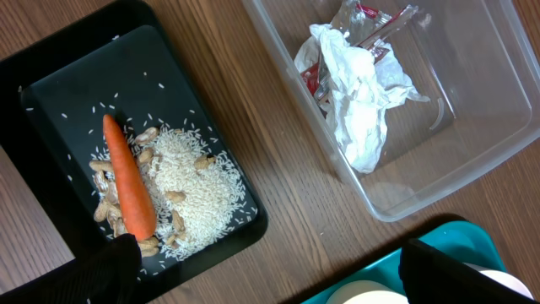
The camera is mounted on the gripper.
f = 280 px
Q1. Does the black tray located at (81, 66) appear somewhere other than right of the photo's centre?
A1. Yes.

Q2. Which direction, left or right, would you tug the carrot to get it farther from the middle of the image?
A2. Left.

Q3. For a person standing where the camera is and facing the same way, which hand, left or right, is nearer to the carrot?
A3. Left.

